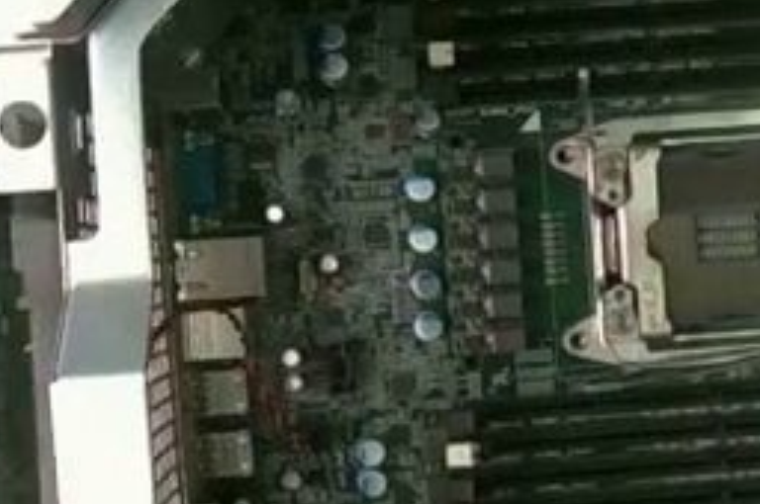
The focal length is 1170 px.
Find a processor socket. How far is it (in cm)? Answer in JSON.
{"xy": [722, 214], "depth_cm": 35.1}
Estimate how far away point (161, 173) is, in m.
0.315
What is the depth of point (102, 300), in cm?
21.5
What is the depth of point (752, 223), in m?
0.351
